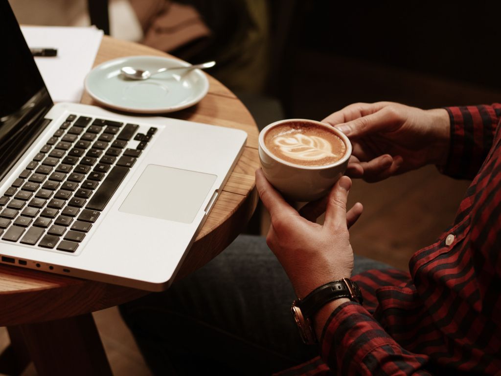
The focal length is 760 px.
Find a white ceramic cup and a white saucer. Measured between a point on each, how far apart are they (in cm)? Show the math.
White ceramic cup: pixel (300, 174), depth: about 73.8 cm
White saucer: pixel (148, 89), depth: about 93.7 cm
Gap across the image: about 20.6 cm
Depth gap = 93.7 - 73.8 = 19.9 cm
Distance = sqrt(gap across the image^2 + depth gap^2) = sqrt(20.6^2 + 19.9^2) = 28.6 cm
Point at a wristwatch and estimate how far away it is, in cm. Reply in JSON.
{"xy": [318, 302], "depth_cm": 74.3}
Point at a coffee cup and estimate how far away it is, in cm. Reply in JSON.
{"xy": [303, 157], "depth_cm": 77.6}
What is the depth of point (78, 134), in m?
0.827
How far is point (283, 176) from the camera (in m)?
0.750
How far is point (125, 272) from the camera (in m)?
0.681
